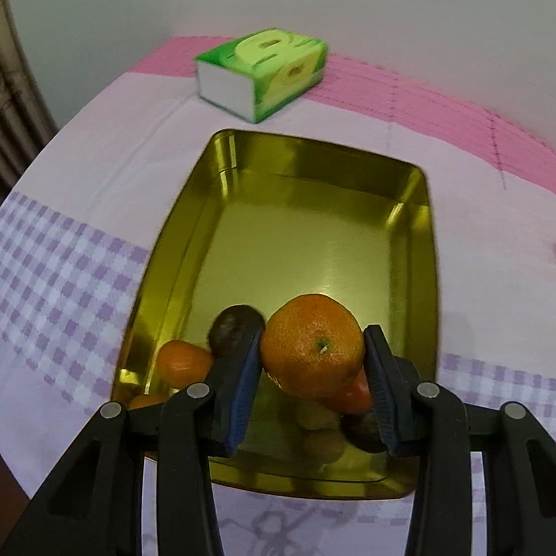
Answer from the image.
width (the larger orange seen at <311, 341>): 35 mm
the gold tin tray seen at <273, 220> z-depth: 238 mm
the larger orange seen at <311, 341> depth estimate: 94 mm
